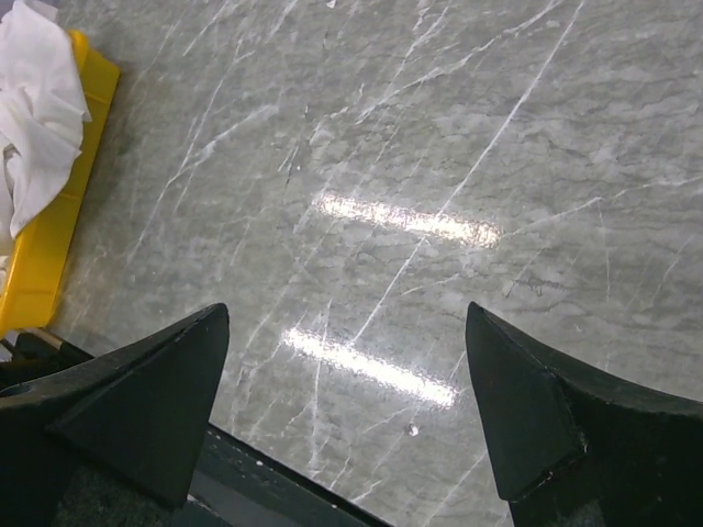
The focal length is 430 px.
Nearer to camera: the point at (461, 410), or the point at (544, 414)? The point at (544, 414)
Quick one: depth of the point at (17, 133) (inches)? 19.5 in
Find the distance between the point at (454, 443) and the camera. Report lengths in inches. 12.1 in
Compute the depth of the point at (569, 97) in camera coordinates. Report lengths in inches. 11.8 in
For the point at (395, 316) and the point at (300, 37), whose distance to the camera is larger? The point at (300, 37)
